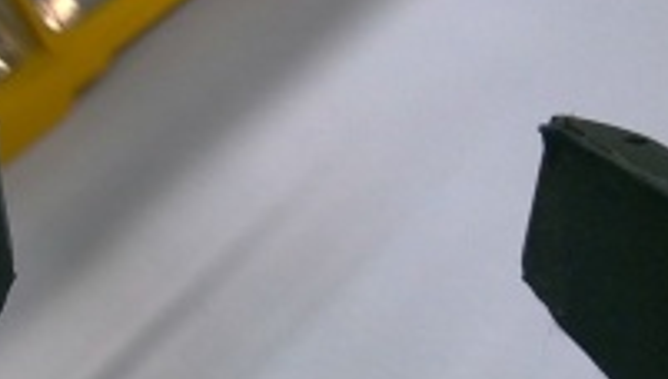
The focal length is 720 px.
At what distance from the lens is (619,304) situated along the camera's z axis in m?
0.10

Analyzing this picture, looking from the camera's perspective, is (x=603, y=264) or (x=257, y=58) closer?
(x=603, y=264)

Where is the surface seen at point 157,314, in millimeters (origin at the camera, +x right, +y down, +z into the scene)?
(-60, 42, 237)

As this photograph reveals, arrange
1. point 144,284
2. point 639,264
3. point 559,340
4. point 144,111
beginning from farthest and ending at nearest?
1. point 144,111
2. point 144,284
3. point 559,340
4. point 639,264

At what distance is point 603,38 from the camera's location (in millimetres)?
290

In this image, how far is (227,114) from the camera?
28.7 cm

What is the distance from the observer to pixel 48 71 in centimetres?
27.8

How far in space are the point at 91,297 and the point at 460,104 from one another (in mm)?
151

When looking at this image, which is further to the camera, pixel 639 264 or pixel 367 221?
pixel 367 221

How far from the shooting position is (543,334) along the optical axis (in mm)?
223

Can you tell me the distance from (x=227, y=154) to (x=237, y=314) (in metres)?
0.07

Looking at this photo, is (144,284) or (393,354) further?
(144,284)

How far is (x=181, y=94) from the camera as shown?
0.969 feet

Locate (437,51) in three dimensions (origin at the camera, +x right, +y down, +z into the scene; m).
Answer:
(0.039, -0.054, 0.294)

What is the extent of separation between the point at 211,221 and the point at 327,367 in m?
0.07

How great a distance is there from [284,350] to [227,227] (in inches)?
2.08

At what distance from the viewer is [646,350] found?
0.09 meters

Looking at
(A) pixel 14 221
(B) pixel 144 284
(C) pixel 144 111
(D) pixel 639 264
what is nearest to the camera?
(D) pixel 639 264

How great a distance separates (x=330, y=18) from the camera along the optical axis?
313mm

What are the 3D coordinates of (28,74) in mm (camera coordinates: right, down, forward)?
(-122, -46, 276)

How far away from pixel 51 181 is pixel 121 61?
66mm

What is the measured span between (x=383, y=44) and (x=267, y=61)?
4.7 centimetres

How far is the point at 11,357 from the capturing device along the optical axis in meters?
0.23
